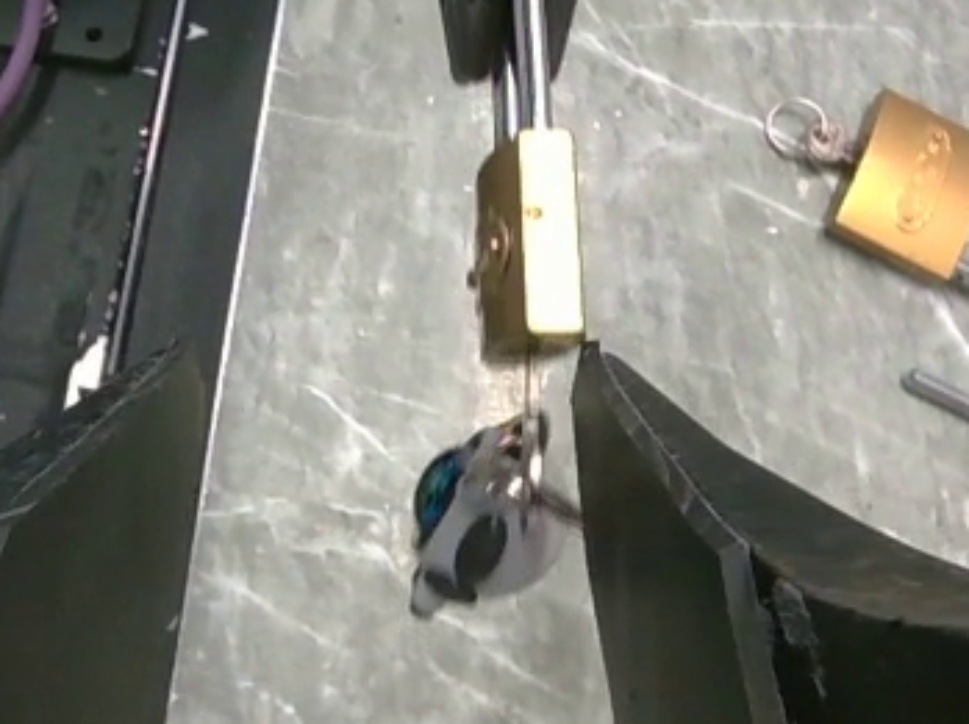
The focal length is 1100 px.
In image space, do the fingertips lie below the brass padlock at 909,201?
Yes.
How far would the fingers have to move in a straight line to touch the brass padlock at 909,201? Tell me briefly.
Measured at the fingertips, my distance to the brass padlock at 909,201 is 34.1cm.
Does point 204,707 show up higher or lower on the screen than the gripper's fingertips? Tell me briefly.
In the photo, point 204,707 appears lower than the gripper's fingertips.
